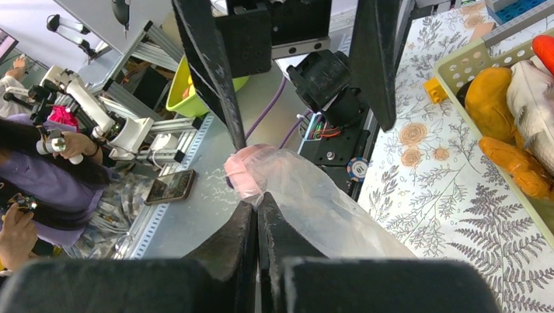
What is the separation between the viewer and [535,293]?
33.2cm

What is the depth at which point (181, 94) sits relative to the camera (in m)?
1.005

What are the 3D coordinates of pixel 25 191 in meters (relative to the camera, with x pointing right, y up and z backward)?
(-0.696, -0.097, -0.887)

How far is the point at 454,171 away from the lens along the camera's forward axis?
17.32 inches

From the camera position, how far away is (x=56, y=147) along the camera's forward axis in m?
0.850

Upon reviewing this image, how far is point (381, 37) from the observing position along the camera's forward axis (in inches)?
7.98

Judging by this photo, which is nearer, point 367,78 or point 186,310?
point 186,310

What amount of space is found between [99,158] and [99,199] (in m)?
0.132

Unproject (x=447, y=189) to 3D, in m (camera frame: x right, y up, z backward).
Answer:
(0.214, -0.041, -0.433)

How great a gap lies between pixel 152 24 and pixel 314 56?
7.080ft

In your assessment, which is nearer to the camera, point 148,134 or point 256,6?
point 256,6

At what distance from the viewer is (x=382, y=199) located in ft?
1.568

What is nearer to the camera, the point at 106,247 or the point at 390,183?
the point at 390,183

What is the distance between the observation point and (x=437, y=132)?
1.586 ft

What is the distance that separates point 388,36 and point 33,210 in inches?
40.68

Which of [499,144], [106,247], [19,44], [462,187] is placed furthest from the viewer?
[19,44]

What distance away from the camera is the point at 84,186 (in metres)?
0.986

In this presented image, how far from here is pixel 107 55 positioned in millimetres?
2779

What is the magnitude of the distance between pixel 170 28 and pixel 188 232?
226.0cm

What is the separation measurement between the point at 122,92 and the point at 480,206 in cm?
212.5

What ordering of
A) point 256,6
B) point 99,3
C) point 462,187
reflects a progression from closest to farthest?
point 256,6 → point 462,187 → point 99,3

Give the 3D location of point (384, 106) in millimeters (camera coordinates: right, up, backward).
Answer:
(66, 31, -212)

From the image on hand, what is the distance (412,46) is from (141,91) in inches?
98.72
